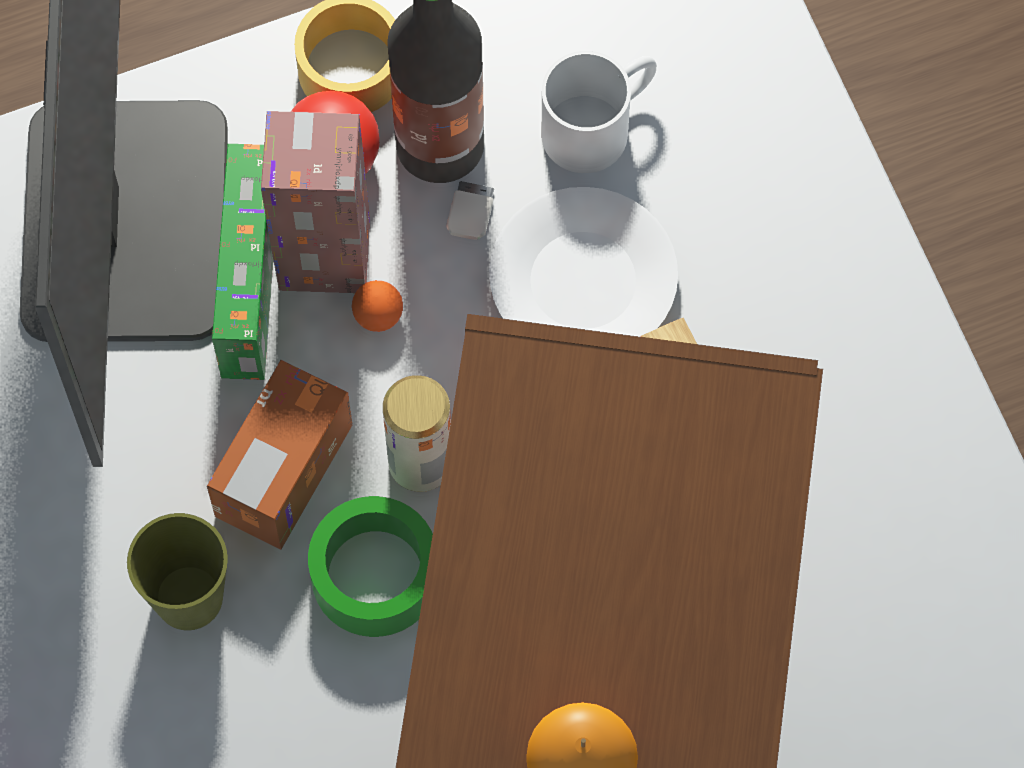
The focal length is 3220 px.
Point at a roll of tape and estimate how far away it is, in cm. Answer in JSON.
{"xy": [355, 524], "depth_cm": 260.1}
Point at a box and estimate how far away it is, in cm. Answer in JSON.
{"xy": [243, 269], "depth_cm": 261.6}
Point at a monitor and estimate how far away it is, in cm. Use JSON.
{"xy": [117, 209], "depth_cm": 271.5}
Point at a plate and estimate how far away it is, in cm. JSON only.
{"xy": [584, 263], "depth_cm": 270.9}
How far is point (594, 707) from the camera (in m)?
1.755
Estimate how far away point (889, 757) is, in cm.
255.8
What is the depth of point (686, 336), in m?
2.626
